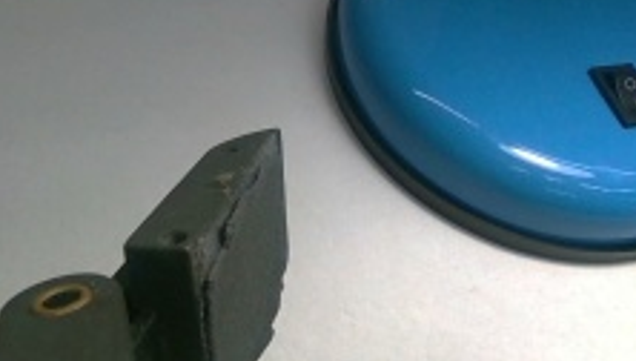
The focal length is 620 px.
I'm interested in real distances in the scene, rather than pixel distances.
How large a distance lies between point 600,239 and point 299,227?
0.08 meters

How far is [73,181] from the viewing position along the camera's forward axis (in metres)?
0.16

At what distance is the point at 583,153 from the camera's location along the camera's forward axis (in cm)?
14.7

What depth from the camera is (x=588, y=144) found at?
0.487ft

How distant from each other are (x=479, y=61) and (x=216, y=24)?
80 millimetres

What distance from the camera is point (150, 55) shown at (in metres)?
0.18

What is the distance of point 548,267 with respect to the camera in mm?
155

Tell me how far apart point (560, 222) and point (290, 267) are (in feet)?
0.22

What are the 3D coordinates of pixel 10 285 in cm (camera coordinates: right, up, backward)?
(-6.4, -2.2, -14.3)

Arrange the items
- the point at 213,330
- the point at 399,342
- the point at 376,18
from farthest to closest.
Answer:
the point at 376,18, the point at 399,342, the point at 213,330

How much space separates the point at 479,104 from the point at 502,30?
2.9 cm

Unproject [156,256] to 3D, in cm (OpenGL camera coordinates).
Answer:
(-1.7, -0.8, -7.1)

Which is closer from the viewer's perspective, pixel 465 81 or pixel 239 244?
pixel 239 244

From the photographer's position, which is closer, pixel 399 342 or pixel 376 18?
pixel 399 342

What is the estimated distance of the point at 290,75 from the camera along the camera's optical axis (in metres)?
0.18

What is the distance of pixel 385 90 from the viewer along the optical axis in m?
0.16

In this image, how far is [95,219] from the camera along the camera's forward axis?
15.3cm

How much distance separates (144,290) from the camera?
72mm

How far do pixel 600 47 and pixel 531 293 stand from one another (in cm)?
7.4

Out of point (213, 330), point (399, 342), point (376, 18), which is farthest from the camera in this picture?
point (376, 18)

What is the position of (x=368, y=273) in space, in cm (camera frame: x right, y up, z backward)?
(1.3, -2.2, -15.1)

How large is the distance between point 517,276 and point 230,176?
9.5 centimetres
